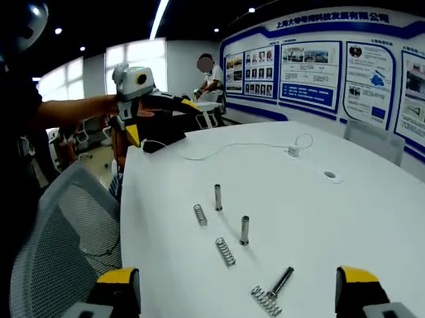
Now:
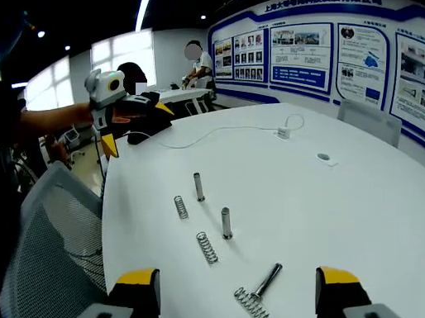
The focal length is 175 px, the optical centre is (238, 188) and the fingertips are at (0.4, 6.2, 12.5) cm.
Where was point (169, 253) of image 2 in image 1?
[189, 256]
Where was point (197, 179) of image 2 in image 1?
[217, 190]
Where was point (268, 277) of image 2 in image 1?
[282, 278]
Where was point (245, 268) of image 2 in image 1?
[260, 271]
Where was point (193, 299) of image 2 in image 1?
[212, 297]
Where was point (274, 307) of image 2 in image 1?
[286, 304]
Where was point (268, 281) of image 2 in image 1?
[282, 281]
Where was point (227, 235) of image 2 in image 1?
[244, 241]
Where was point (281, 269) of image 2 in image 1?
[293, 272]
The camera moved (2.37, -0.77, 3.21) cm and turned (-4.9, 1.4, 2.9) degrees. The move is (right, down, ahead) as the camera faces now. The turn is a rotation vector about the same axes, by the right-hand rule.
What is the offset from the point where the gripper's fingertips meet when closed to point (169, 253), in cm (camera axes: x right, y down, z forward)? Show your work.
Match in image 1: (189, 256)
Lens distortion: too large to triangulate
Depth ≈ 23.8 cm
Right of the camera ≈ -10.4 cm
Down from the camera ≈ 9.9 cm
Offset = (right, down, depth) - fingertips = (-10.4, 9.9, 23.8) - (0.4, 6.2, 12.5) = (-10.8, 3.7, 11.3) cm
If I closed now, would that point be between the fingertips? no
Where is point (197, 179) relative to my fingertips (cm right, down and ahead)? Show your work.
Match in image 1: (217, 190)
Lens distortion: too large to triangulate
Depth ≈ 30.3 cm
Right of the camera ≈ -7.3 cm
Down from the camera ≈ -1.6 cm
Offset = (right, down, depth) - fingertips = (-7.3, -1.6, 30.3) - (0.4, 6.2, 12.5) = (-7.7, -7.8, 17.8) cm
If I closed now, would that point be between the fingertips? no
